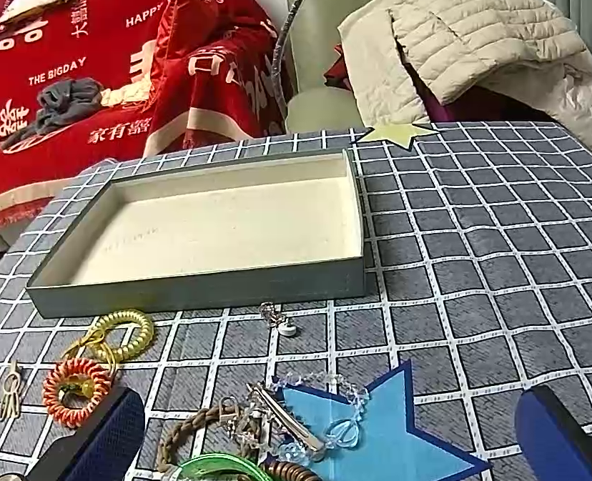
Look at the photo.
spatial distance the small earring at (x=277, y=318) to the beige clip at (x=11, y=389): 221 millimetres
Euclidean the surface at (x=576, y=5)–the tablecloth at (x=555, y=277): 1264 millimetres
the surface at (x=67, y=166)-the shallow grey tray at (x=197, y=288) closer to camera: the shallow grey tray at (x=197, y=288)
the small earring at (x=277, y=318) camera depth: 309 millimetres
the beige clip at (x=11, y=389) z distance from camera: 278 millimetres
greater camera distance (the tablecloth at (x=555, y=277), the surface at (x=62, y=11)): the surface at (x=62, y=11)
